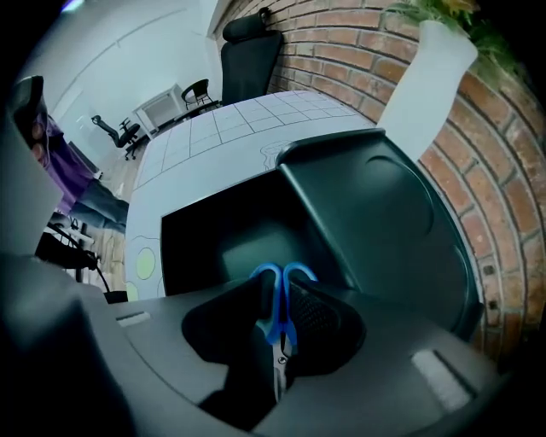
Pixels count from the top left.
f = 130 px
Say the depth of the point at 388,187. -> Roughly 8.4 centimeters.
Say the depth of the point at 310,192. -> Roughly 8.5 centimeters.
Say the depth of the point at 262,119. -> Roughly 25.2 centimeters.
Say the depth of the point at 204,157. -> Roughly 20.8 centimeters.
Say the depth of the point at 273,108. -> Roughly 27.6 centimeters.
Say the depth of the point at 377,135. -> Roughly 10.2 centimeters.
